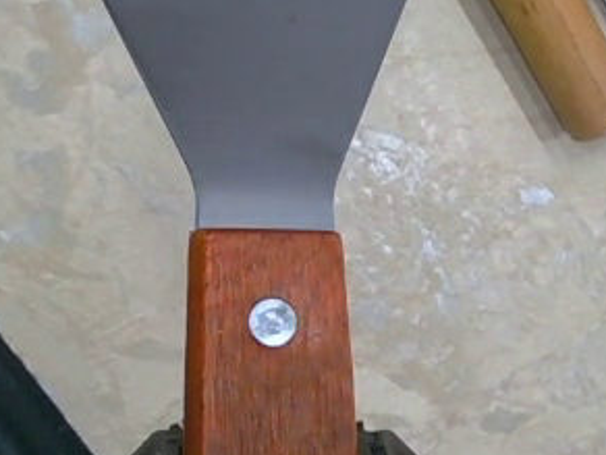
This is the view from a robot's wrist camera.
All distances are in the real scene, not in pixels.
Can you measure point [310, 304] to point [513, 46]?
Between point [310, 304] and point [513, 46], the distance is 269 mm.

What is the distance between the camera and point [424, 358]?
The depth of point [424, 358] is 374 mm.

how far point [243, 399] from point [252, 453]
The real-world distance between point [243, 399] and point [252, 453] is approximately 7 mm.

